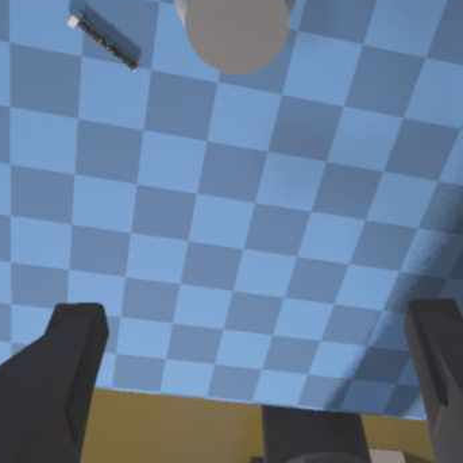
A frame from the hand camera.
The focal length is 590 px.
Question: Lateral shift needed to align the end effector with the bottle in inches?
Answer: Left 0.2 in

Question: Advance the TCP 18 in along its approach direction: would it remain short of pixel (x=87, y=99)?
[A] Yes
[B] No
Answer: [B]

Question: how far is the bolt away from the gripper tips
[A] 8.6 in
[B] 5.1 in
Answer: [A]

